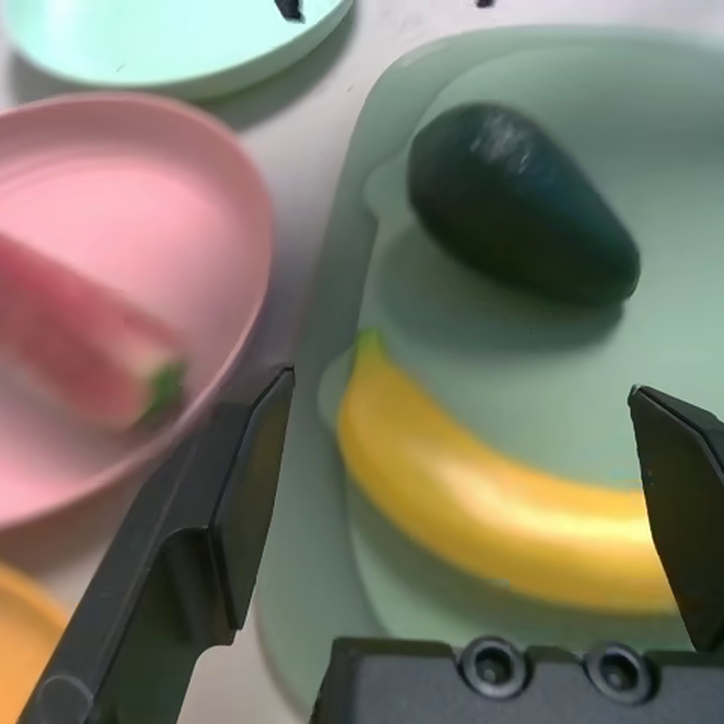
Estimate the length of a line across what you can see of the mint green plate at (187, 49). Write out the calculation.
True size ≈ 15.3 cm
Endpoints: (18, 49), (312, 49)
Apparent size = 312 - 18 = 294 px
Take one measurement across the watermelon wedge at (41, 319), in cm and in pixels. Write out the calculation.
True size ≈ 4.0 cm
Endpoints: (12, 364), (74, 271)
Apparent size = √((74 - 12)² + (364 - 271)²) = 112 px
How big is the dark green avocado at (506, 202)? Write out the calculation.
True size ≈ 9.1 cm
Endpoints: (429, 125), (606, 302)
Apparent size = √((606 - 429)² + (302 - 125)²) = 250 px
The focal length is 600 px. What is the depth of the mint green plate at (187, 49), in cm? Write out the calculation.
Depth = focal length · true size / apparent size = 600 · 15.3 / 294 = 31.2 cm
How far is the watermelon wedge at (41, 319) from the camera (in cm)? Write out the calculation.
Depth = focal length · true size / apparent size = 600 · 4.0 / 112 = 21.4 cm
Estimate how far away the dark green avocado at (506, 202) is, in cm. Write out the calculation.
Depth = focal length · true size / apparent size = 600 · 9.1 / 250 = 21.8 cm
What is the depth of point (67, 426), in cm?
22.7
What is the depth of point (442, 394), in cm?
22.2
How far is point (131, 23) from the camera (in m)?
0.33
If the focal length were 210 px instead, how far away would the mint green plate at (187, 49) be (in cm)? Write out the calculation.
Depth = focal length · true size / apparent size = 210 · 15.3 / 294 = 10.9 cm
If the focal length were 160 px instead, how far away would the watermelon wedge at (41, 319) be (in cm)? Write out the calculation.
Depth = focal length · true size / apparent size = 160 · 4.0 / 112 = 5.7 cm
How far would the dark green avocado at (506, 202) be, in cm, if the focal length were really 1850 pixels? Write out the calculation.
Depth = focal length · true size / apparent size = 1850 · 9.1 / 250 = 67.3 cm
